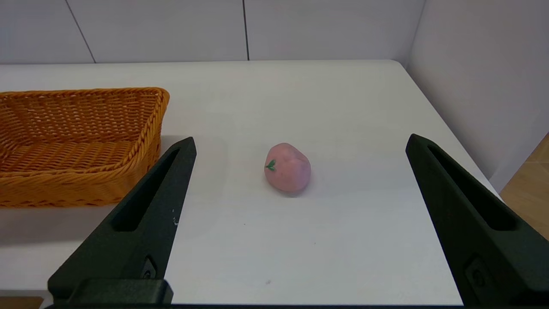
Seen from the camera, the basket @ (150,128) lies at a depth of 0.33 meters.
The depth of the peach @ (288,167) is 0.31 meters.
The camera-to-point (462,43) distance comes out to 0.46 meters.
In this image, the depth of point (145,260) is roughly 0.07 meters.
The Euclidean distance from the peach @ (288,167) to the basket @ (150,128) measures 0.17 meters.
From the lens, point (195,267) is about 0.27 meters away.
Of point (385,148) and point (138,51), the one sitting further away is point (138,51).
